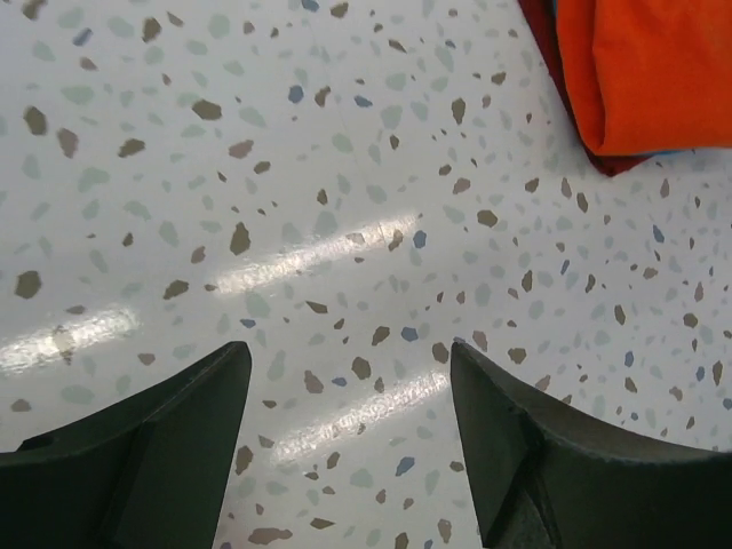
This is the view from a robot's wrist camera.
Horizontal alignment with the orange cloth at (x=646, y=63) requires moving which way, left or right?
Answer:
Right
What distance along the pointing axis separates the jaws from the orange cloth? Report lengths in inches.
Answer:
~12.3 inches
